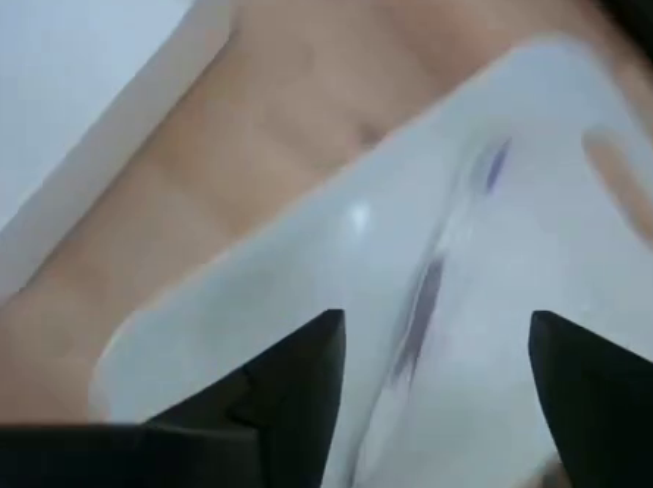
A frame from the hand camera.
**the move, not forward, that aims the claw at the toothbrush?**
2.9 cm right and 0.1 cm up should do it.

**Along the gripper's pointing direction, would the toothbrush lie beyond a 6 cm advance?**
Yep

